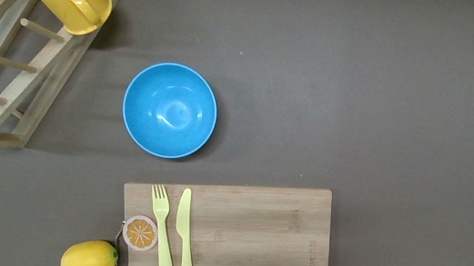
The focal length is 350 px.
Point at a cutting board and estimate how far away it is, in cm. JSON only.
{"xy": [260, 240], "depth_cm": 56.8}
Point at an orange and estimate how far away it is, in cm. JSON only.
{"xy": [138, 231], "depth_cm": 56.3}
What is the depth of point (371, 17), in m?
0.540
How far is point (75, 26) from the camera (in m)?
0.469
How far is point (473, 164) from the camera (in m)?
0.566
